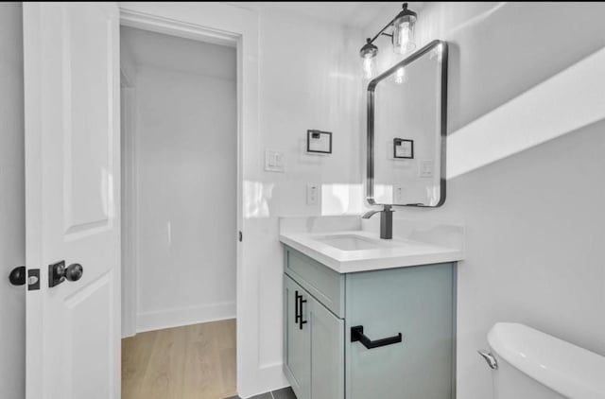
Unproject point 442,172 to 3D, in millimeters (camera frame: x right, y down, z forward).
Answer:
(554, -106, 1115)

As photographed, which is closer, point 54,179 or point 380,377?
point 54,179

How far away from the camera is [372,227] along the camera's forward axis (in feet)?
5.08

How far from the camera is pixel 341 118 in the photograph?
61.2 inches

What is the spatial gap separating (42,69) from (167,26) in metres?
0.32

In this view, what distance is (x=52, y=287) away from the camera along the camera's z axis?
1.99 feet

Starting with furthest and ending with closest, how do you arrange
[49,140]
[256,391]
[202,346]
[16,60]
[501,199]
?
[202,346] > [256,391] > [501,199] > [16,60] > [49,140]

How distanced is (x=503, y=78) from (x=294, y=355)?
1.35 meters

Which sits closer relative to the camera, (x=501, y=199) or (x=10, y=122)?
(x=10, y=122)

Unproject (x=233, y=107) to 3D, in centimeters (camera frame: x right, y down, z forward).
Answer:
(-53, -70, 215)

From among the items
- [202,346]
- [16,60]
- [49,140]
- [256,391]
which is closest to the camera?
[49,140]

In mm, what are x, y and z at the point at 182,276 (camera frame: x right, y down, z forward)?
(-915, 590, 2162)

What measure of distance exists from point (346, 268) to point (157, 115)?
999 mm

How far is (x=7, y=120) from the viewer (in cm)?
70

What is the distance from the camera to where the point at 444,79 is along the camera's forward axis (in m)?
1.09

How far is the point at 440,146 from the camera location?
1115mm

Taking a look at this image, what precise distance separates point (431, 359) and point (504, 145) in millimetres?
774

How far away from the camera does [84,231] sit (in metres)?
0.58

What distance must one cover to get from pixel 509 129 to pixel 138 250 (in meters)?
2.22

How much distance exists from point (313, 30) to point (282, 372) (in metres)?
1.55

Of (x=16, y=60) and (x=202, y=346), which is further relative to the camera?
(x=202, y=346)

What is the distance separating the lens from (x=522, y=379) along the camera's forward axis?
0.63m

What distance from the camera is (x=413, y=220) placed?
1.27 metres
